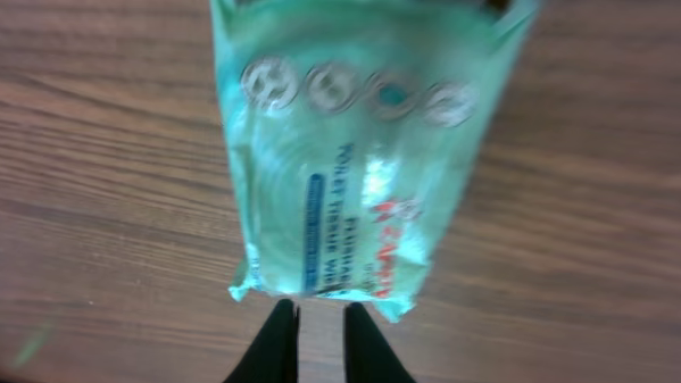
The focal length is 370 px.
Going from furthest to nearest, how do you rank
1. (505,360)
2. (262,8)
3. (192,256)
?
1. (505,360)
2. (192,256)
3. (262,8)

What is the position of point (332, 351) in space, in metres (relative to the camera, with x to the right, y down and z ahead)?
(-0.005, 0.098, 0.227)

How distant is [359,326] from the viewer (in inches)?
3.06

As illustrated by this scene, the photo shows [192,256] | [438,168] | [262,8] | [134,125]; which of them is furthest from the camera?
[192,256]

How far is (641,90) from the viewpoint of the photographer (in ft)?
0.338

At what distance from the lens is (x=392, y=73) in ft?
0.293

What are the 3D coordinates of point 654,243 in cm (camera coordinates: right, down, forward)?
(11.5, 1.9, 13.8)

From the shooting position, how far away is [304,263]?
0.385 feet

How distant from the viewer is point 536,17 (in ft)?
0.311

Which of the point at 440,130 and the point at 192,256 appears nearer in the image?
the point at 440,130

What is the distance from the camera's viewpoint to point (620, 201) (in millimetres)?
128

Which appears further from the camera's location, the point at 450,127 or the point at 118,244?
the point at 118,244

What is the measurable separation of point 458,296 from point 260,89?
134mm

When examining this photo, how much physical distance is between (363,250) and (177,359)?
0.745ft

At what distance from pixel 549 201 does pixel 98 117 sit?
0.168 meters

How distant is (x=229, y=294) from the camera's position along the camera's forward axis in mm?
202

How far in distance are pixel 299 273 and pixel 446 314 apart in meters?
0.099

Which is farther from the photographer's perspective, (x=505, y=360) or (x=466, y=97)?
(x=505, y=360)

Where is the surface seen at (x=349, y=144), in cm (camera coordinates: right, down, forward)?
(0.2, -1.2, 9.9)

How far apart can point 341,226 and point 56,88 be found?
0.377 ft

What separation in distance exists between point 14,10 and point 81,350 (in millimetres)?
278

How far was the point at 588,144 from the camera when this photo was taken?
0.380ft

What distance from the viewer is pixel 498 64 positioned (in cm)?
9.4
